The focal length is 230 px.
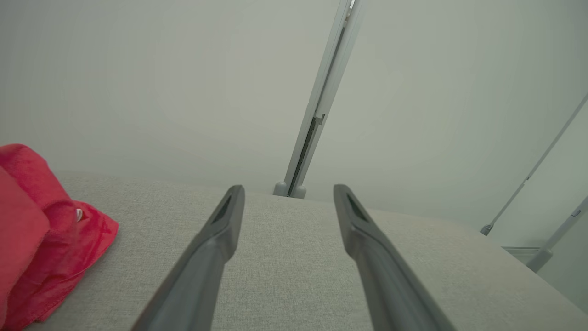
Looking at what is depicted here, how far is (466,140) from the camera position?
852 millimetres

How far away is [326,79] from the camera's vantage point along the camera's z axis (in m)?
0.673

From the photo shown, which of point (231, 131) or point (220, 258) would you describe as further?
point (231, 131)

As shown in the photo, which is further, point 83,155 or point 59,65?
point 83,155

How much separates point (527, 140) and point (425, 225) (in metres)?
0.808

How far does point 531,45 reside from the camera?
70.9 cm

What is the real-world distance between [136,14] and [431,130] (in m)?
0.941

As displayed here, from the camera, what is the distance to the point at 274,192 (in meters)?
0.816

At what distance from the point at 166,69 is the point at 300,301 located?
2.052 feet

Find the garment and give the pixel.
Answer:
(41, 234)

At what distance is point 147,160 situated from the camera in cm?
67.4

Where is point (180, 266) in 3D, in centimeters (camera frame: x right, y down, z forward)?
(-3.4, 2.7, 6.7)

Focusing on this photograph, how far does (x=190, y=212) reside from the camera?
1.123ft

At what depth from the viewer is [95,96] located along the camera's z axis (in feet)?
1.857

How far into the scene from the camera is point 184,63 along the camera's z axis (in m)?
0.576

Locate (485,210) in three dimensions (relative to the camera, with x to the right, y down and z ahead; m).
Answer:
(0.944, 0.175, 1.083)

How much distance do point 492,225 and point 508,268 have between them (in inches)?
31.22

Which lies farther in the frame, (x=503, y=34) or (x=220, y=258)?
(x=503, y=34)
